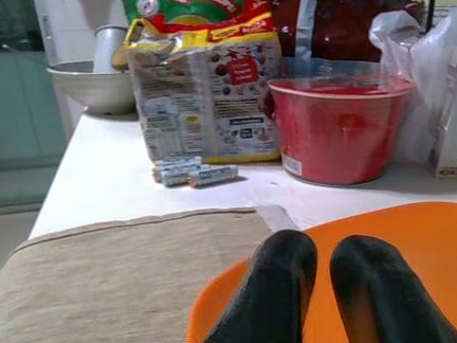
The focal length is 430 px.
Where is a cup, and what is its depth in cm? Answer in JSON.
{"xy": [110, 36], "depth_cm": 56.9}
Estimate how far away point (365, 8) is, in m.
0.443
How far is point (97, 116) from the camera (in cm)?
60.9
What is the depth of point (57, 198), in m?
0.364
